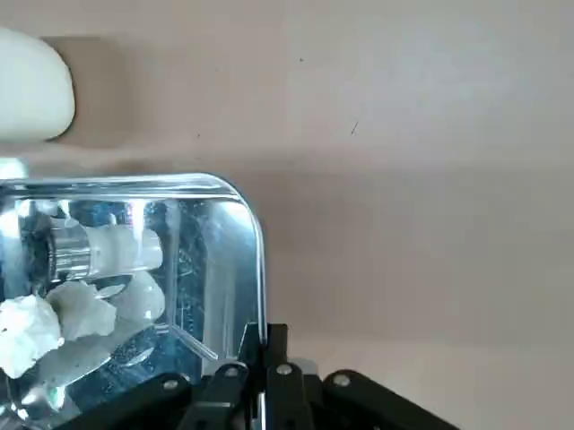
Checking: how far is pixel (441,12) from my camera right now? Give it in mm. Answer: 367
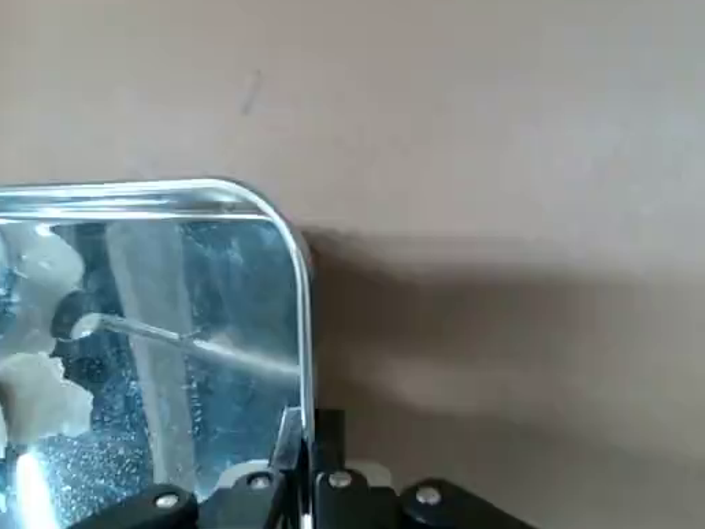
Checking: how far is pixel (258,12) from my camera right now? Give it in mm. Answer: 224
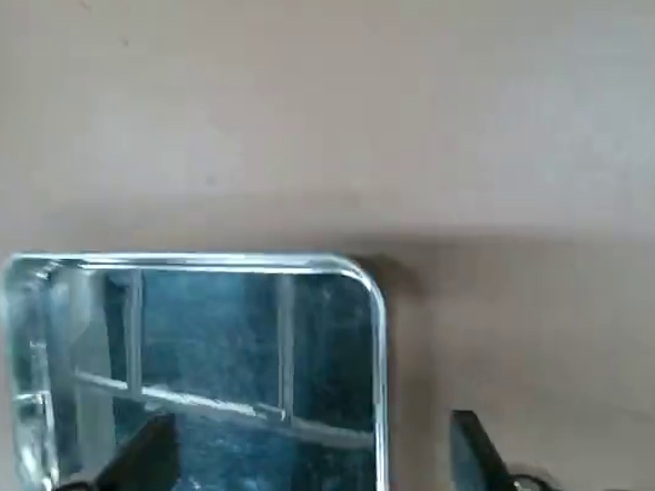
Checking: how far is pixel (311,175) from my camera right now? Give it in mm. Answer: 254
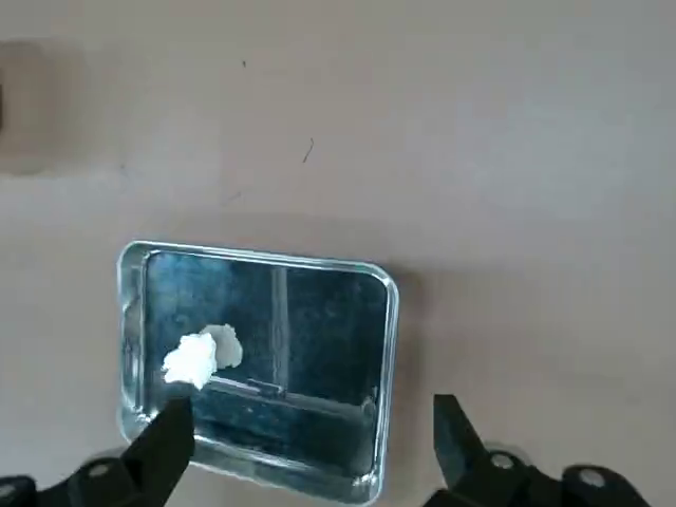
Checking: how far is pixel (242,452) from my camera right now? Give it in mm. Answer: 362
